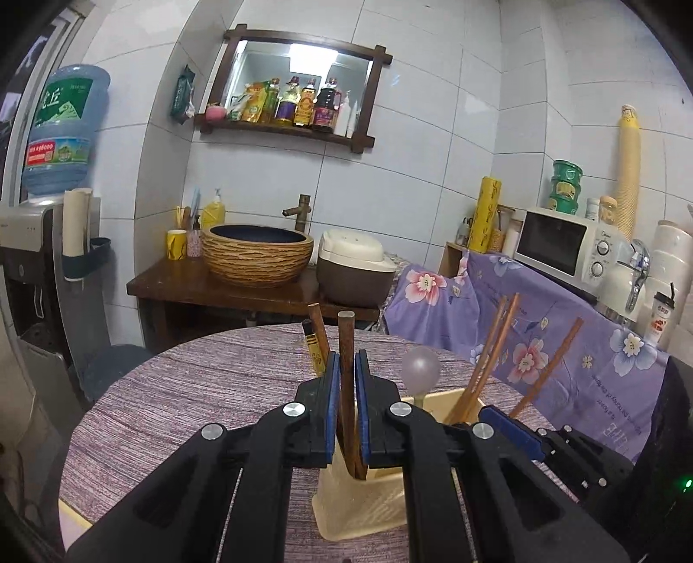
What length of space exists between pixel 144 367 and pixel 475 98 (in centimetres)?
173.3

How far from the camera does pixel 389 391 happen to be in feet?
0.299

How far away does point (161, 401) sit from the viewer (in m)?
0.293

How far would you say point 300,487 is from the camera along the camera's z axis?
0.790ft

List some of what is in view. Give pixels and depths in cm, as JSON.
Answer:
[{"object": "dark wooden chopstick", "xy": [347, 347], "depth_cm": 12.5}, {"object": "cream holder", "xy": [360, 511], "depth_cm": 15.2}]

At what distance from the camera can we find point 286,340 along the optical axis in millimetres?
536

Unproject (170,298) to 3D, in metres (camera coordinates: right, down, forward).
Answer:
(-0.516, 0.023, 0.653)

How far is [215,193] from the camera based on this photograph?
99.3cm

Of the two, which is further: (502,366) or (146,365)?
(502,366)

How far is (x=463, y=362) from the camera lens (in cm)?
56.0

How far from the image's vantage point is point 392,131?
3.475 ft

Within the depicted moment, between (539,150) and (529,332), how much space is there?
867 mm

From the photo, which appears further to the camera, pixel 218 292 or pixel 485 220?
pixel 485 220

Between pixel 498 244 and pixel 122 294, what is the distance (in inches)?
60.61

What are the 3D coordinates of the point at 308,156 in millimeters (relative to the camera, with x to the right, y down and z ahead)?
(-166, -574, 1033)

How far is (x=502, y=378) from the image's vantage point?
0.770m

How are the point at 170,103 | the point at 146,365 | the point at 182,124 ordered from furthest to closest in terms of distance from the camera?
the point at 182,124, the point at 170,103, the point at 146,365

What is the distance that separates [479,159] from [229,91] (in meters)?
1.297
